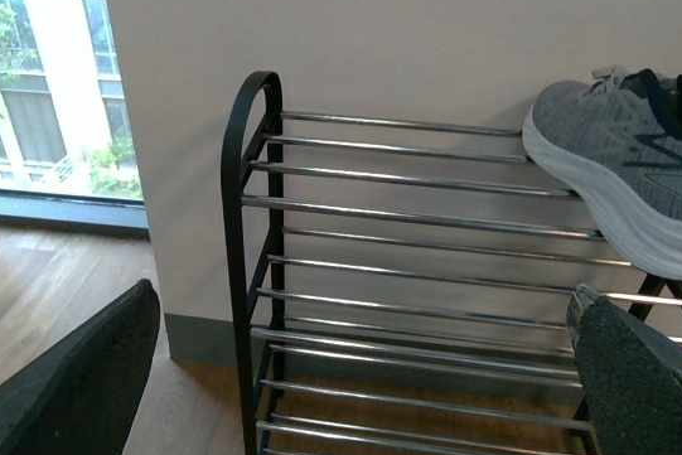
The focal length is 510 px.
Give me the fingertip distance to the grey knit sneaker at [629, 140]. Answer: roughly 338 millimetres
